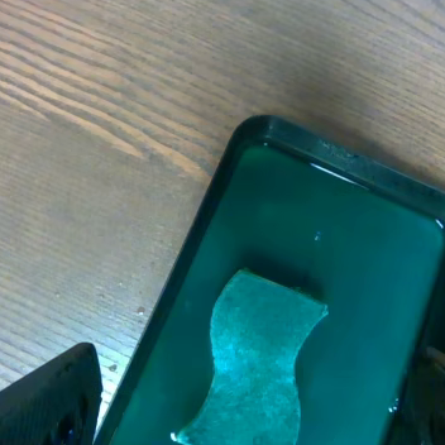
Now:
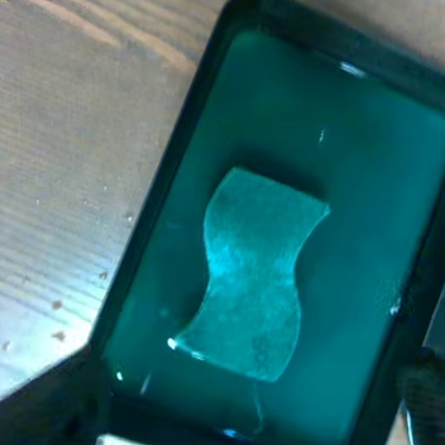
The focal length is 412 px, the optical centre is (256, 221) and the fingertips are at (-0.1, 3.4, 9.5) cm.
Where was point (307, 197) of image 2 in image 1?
[307, 299]
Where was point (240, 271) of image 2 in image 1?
[243, 369]
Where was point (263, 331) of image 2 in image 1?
[264, 430]
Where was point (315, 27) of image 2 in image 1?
[315, 144]
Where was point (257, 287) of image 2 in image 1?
[258, 385]
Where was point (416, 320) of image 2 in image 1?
[414, 421]
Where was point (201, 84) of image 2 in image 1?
[214, 191]
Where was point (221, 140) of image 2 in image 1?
[230, 244]
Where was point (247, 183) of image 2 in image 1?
[251, 286]
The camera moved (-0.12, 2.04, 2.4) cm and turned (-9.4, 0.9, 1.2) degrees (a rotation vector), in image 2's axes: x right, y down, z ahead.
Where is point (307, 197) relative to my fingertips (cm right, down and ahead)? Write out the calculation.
Same point in image 1: (307, 299)
Lens distortion: small
With the camera's turn undone = (307, 299) rotated by (9.4, -0.9, -1.2) degrees = (301, 229)
Parallax in y = 229 − 197 = 32 px
Pixels from centre = 229 − 221 = 8 px
Depth = (focal length × move down − pixels from centre × move ahead) / parallax = (412 × 2.04 − 8 × 2.4) / 32 = (840.48 − 19.2) / 32 = 821.28 / 32 = 25.7 cm
Right of the camera = (x − centre x) × depth / focal length = (307 − 256) × 25.7 / 412 = 3.2 cm
Down from the camera = (y − centre y) × depth / focal length = (197 − 221) × 25.7 / 412 = -1.5 cm
Offset = (right, down, depth) − fingertips = (3.2, -1.5, 25.7) − (-0.1, 3.4, 9.5) = (3.3, -4.9, 16.2) cm
Between the fingers? no
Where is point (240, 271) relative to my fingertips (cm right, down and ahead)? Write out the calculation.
Same point in image 1: (243, 369)
Lens distortion: small
With the camera's turn undone = (243, 369) rotated by (9.4, -0.9, -1.2) degrees = (239, 297)
Parallax in y = 297 − 271 = 26 px
Pixels from centre = 297 − 221 = 76 px
Depth = (focal length × move down − pixels from centre × move ahead) / parallax = (412 × 2.04 − 76 × 2.4) / 26 = (840.48 − 182.4) / 26 = 658.08 / 26 = 25.3 cm
Right of the camera = (x − centre x) × depth / focal length = (240 − 256) × 25.3 / 412 = -1.0 cm
Down from the camera = (y − centre y) × depth / focal length = (271 − 221) × 25.3 / 412 = 3.1 cm
Offset = (right, down, depth) − fingertips = (-1.0, 3.1, 25.3) − (-0.1, 3.4, 9.5) = (-0.9, -0.3, 15.8) cm
Between the fingers? no
